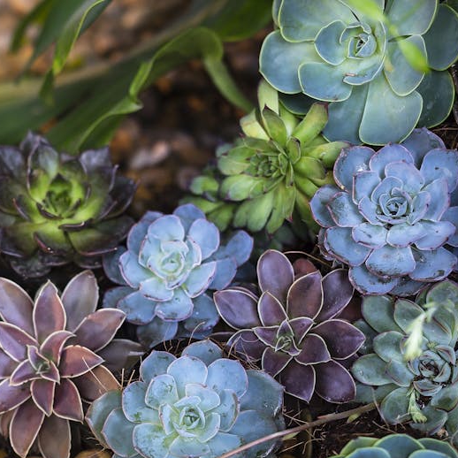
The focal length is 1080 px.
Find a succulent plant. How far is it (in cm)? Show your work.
Location: (191, 430)
Endpoints: (102, 443), (281, 417)
Apparent size = √((281 - 102)² + (443 - 417)²) = 181 px
True size ≈ 9.4 cm
Depth = focal length · true size / apparent size = 1080 · 9.4 / 181 = 56.1 cm
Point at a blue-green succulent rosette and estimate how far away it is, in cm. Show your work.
Location: (172, 274)
Endpoints: (127, 319), (216, 227)
Apparent size = √((216 - 127)² + (319 - 227)²) = 128 px
True size ≈ 7.2 cm
Depth = focal length · true size / apparent size = 1080 · 7.2 / 128 = 60.8 cm
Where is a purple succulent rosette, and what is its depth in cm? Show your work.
Location: (44, 363)
Endpoints: (1, 431), (96, 279)
Apparent size = √((96 - 1)² + (431 - 279)²) = 179 px
True size ≈ 9.9 cm
Depth = focal length · true size / apparent size = 1080 · 9.9 / 179 = 59.7 cm
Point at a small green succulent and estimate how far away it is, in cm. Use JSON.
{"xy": [440, 362], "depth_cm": 56.6}
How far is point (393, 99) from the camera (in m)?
0.60
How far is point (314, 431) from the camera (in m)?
0.58
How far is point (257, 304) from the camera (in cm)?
59.8
